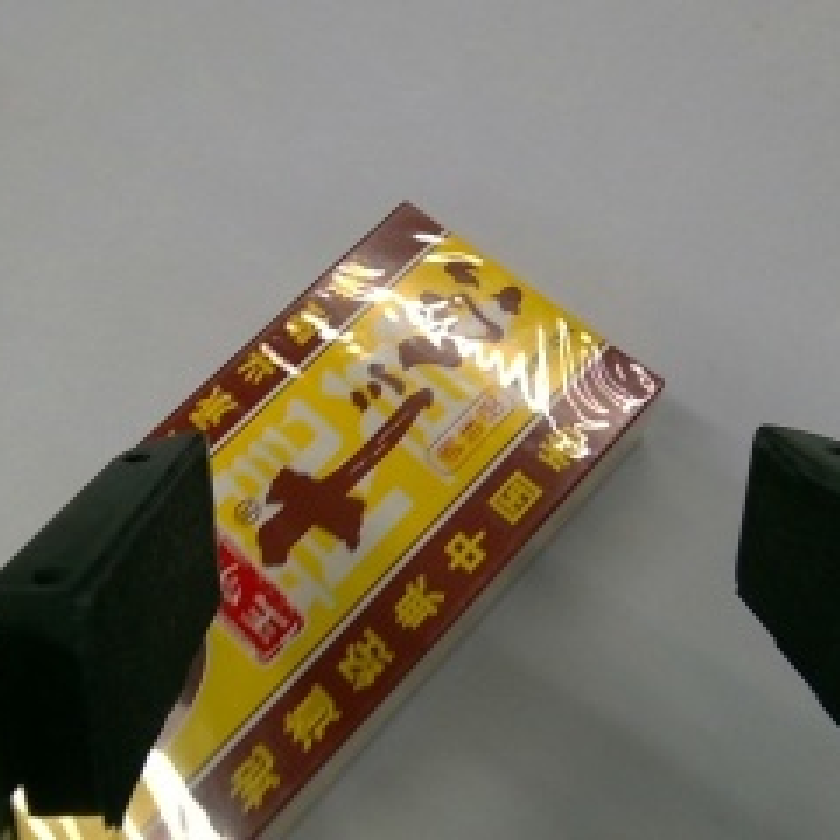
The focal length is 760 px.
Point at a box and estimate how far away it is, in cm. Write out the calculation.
Pixel: (418, 418)
Edges: (173, 413), (443, 652)
Span in pixels = √((443 − 173)² + (652 − 413)²) = 361 px
Physical span ≈ 5.9 cm
Distance = focal length × physical span ÷ span in pixels = 760 × 5.9 ÷ 361 = 12.4 cm
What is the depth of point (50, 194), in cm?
18.3
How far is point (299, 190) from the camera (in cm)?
17.5
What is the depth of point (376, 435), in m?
0.122
